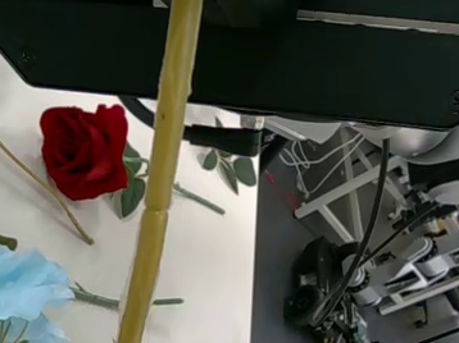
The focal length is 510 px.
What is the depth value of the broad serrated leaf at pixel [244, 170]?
80 centimeters
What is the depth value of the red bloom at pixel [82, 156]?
43 centimeters
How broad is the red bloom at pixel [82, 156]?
7 centimeters
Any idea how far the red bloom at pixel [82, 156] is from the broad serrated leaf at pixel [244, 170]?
41 centimeters
